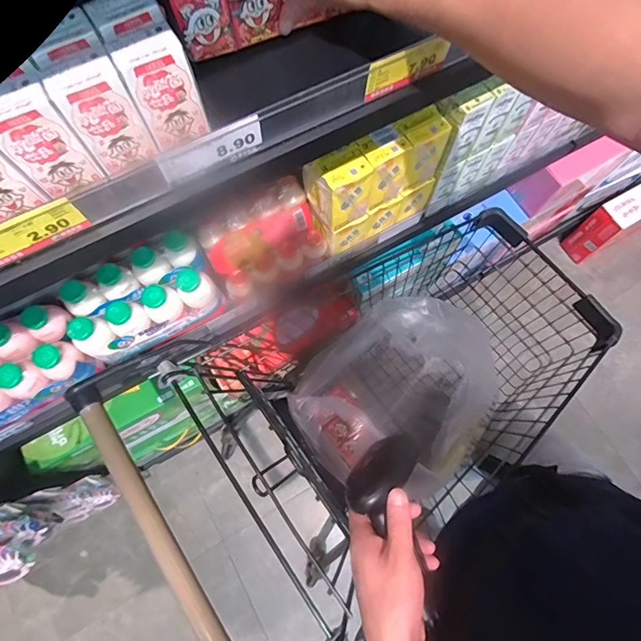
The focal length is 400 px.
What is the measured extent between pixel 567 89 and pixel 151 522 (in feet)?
1.739

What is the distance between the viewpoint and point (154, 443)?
103.9cm

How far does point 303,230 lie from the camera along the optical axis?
0.644m

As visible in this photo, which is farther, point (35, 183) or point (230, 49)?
point (230, 49)

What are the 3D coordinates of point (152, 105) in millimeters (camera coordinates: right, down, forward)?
(-133, -171, 319)

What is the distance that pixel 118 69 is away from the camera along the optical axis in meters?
0.287

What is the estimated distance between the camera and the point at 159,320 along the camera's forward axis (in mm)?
597

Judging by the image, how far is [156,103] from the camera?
12.57 inches

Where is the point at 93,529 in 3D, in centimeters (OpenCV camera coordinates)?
(-68.1, 62.7, 120.4)

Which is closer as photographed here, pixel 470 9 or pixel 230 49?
pixel 470 9

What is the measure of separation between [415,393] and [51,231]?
2.579 ft

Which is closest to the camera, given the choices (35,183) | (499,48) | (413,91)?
(499,48)

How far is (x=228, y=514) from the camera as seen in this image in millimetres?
1234

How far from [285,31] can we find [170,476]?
1.227 m

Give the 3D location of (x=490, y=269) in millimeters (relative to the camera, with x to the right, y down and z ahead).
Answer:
(368, -110, 872)

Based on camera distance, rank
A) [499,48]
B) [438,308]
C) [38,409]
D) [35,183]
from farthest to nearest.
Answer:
[438,308] > [38,409] > [35,183] > [499,48]

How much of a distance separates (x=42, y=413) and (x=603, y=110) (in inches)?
29.75

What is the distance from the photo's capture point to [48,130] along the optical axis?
0.296 meters

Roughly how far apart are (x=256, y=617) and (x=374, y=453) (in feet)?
3.479

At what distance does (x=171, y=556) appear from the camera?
421mm

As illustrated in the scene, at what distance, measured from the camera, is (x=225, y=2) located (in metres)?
0.361

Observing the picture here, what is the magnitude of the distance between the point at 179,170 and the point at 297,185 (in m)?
0.294

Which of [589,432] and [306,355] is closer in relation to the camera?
[306,355]
